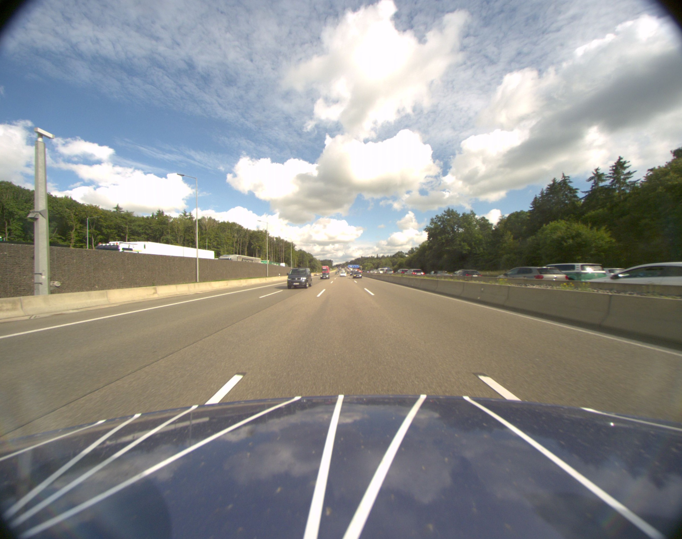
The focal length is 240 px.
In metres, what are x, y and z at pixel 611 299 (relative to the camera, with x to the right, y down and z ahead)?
(6.62, 0.73, 5.91)

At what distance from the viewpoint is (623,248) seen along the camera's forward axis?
29.3m

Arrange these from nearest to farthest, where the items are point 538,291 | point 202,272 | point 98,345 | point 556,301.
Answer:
point 98,345
point 556,301
point 538,291
point 202,272

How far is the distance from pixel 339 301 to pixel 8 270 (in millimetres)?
16689

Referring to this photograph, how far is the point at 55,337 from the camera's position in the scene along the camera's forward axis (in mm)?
6922

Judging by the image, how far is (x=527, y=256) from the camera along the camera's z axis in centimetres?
5522

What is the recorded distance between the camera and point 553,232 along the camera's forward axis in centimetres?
3940

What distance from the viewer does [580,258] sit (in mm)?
35311

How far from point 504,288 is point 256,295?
1521 centimetres

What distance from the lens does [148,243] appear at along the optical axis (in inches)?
986

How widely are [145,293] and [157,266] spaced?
7.30 meters

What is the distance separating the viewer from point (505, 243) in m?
70.0

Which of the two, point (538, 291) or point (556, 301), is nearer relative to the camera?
point (556, 301)

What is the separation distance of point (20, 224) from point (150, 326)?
391ft

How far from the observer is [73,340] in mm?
6593

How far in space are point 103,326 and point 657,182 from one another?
49.1m

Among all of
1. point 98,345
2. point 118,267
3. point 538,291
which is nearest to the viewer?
point 98,345

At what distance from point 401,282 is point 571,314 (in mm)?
19624

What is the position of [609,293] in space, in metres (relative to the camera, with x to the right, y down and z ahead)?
(7.67, 0.68, 6.91)

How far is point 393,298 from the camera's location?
14039 mm

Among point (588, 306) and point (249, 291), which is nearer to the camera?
point (588, 306)

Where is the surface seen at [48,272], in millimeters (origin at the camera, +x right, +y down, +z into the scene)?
(-14230, 154, 11880)

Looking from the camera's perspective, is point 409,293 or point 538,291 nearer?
point 538,291
